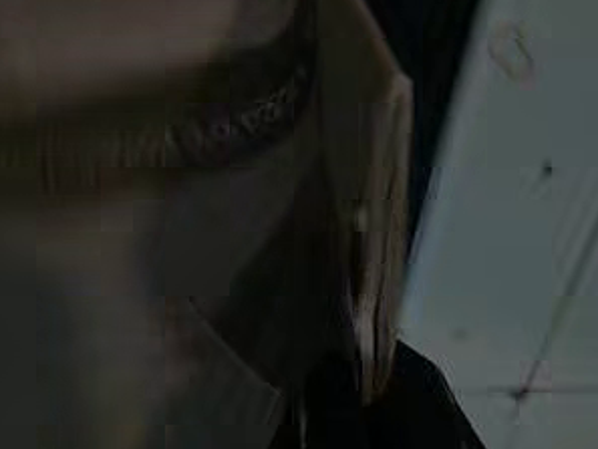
distance from point 588,254 to point 327,369 (cm) = 82
distance from point 377,286 to point 572,301 (cm) = 83
point 572,301 range from camera (cm) = 87
depth at point 540,393 (cm) = 92
